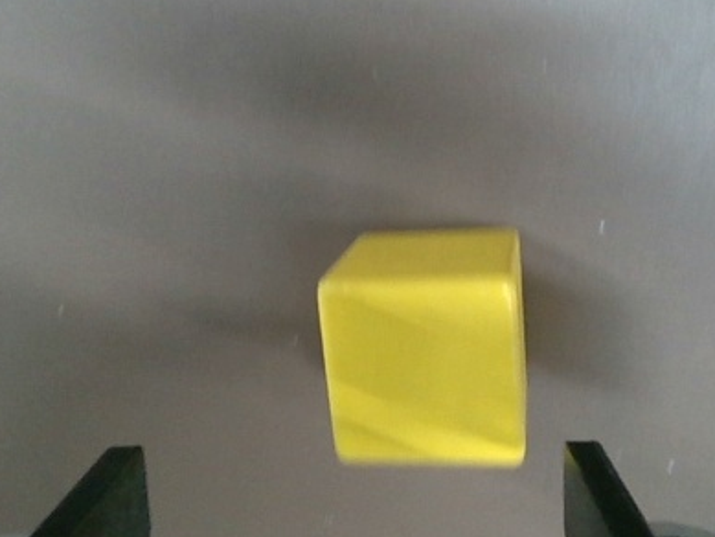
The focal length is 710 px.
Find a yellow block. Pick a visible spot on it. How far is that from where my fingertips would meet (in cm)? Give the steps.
Where the fingertips would meet: pixel (356, 462), depth ~ 16.4 cm
Yellow block: pixel (421, 306), depth ~ 17.1 cm
Forward = object depth - fingertip depth = 17.1 - 16.4 = 0.7 cm
Right of the fingertips ~ 1.5 cm
Down from the fingertips ~ -3.5 cm
Distance = sqrt(forward**2 + right**2 + down**2) = sqrt(0.7**2 + 1.5**2 + (-3.5)**2) = 3.9 cm
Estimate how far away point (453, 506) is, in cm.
23.3
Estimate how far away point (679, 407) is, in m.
0.213
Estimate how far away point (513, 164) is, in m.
0.206
